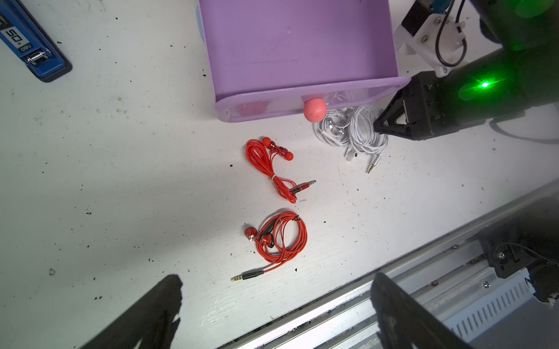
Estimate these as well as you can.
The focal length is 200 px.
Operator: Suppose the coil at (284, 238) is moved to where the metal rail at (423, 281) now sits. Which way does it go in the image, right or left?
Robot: right
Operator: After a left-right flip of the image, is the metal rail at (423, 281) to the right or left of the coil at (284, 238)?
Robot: left
